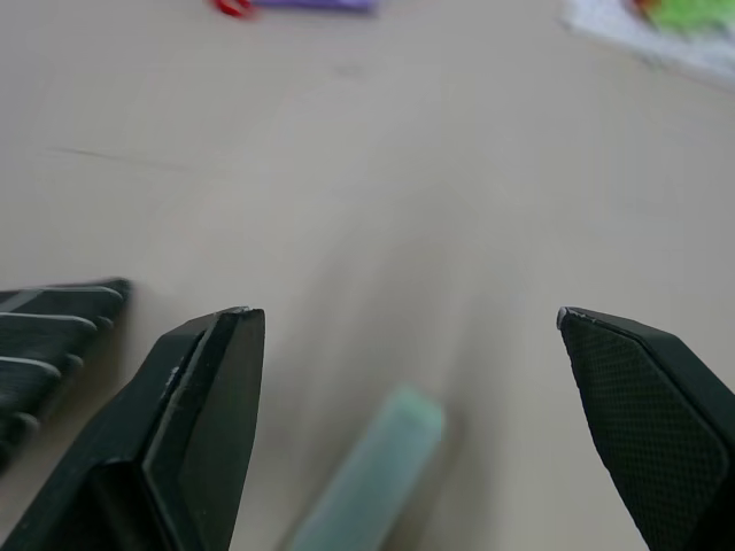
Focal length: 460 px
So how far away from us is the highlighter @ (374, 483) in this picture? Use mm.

It's about 156 mm away.

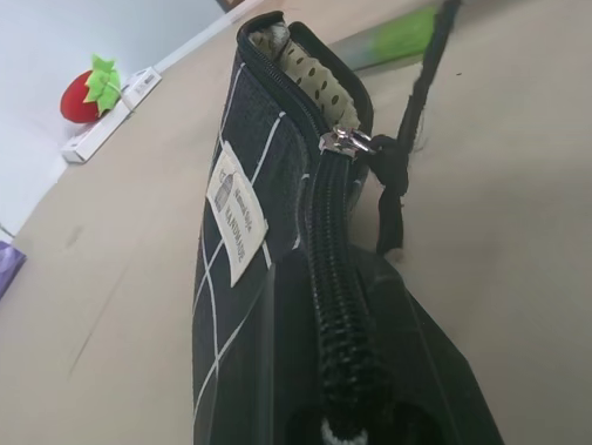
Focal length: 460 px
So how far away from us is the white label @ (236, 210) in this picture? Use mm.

It's about 147 mm away.

